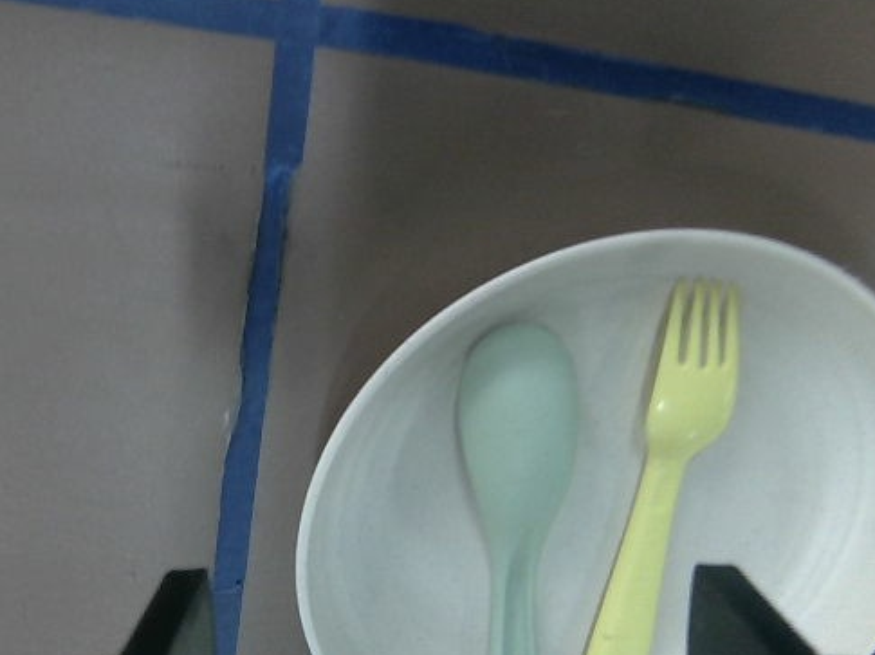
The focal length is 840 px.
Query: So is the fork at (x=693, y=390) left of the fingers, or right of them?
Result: right
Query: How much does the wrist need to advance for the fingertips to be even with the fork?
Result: 93 mm
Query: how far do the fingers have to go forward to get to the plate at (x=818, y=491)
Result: 121 mm
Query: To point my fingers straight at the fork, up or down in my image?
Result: up
